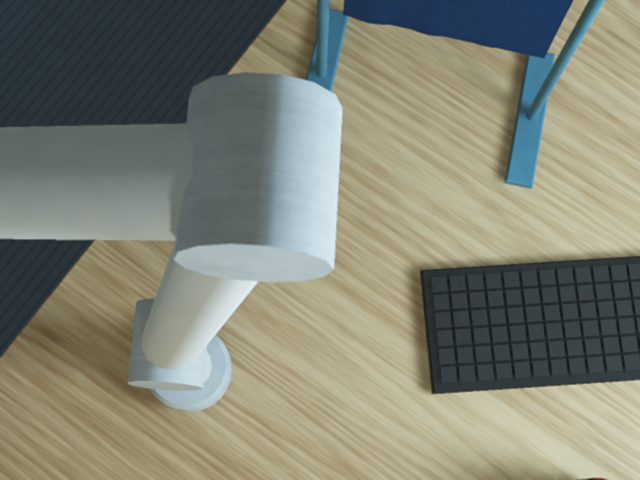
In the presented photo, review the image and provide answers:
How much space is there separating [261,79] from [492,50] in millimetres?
792

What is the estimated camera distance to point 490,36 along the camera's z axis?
0.94 meters

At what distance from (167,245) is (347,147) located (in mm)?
224

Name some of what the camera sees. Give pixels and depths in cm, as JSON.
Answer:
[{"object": "keyboard", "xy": [532, 324], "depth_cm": 105.3}]

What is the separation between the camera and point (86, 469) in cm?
102.7

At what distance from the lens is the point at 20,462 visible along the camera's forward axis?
1028mm

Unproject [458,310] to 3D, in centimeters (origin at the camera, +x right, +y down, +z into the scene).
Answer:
(14.5, 7.4, 105.9)

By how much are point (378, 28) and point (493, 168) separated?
8.20 inches

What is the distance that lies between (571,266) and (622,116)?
190 millimetres

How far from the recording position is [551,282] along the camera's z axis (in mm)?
1064

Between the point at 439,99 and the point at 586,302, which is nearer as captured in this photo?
the point at 586,302

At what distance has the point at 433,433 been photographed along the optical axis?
3.412ft

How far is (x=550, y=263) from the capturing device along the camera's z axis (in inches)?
42.23

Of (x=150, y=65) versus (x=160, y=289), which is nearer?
(x=160, y=289)

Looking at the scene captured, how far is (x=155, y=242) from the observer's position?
1088 mm

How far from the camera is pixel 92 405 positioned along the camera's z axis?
104.3 centimetres

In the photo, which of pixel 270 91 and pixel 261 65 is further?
pixel 261 65

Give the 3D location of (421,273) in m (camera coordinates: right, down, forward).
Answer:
(0.107, 0.035, 1.070)
